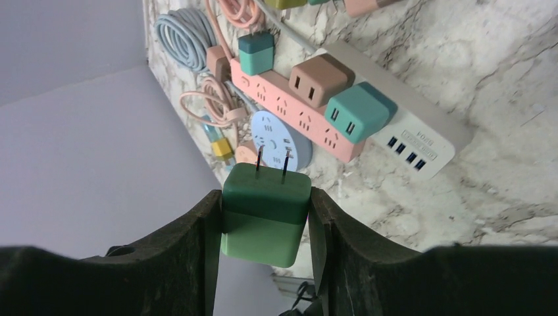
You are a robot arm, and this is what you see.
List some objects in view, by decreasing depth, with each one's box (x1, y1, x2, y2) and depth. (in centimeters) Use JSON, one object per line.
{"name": "yellow and blue object", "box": [202, 115, 236, 171], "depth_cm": 61.3}
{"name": "brown power adapter", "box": [206, 45, 231, 82], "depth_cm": 45.0}
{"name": "pink power strip", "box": [230, 58, 365, 163], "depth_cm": 37.2}
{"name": "teal power adapter", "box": [238, 32, 274, 76], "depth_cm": 35.4}
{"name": "brown power adapter", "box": [289, 54, 355, 108], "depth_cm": 24.3}
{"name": "white power strip", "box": [316, 41, 472, 180], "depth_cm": 23.7}
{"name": "teal power adapter", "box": [324, 82, 397, 144], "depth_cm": 22.6}

